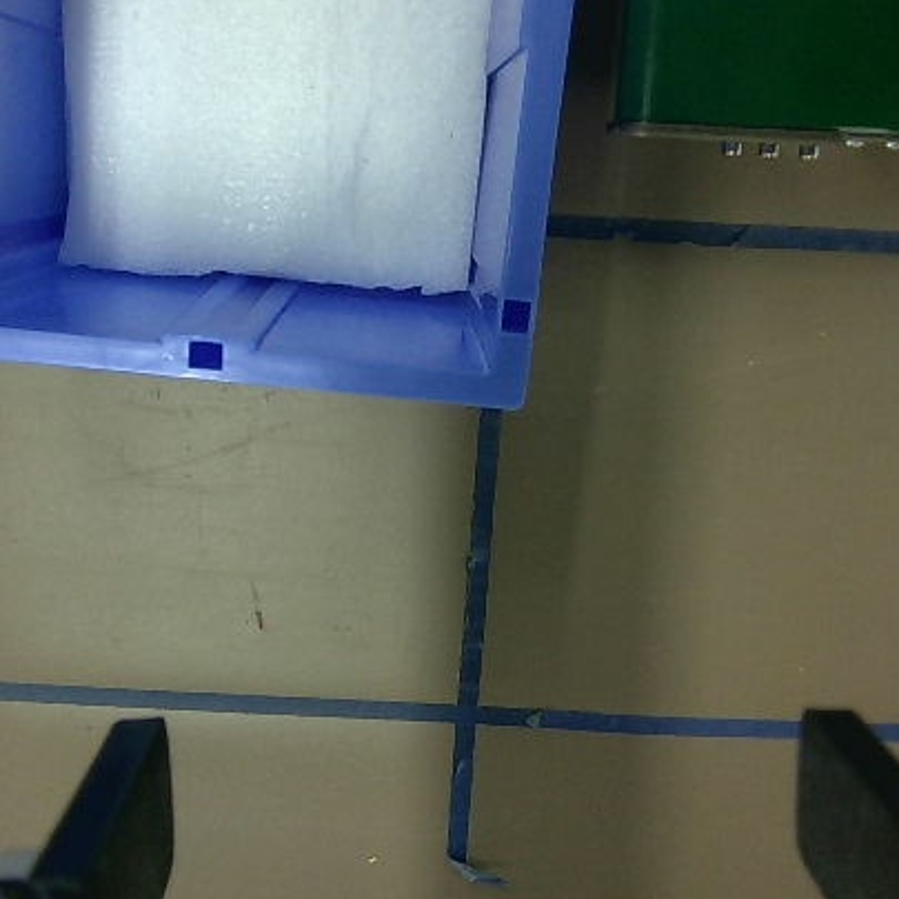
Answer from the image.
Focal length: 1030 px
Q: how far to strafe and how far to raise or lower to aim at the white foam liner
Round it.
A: Left: 6 centimeters; up: 15 centimeters
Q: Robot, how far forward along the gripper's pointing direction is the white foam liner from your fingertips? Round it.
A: 26 centimeters
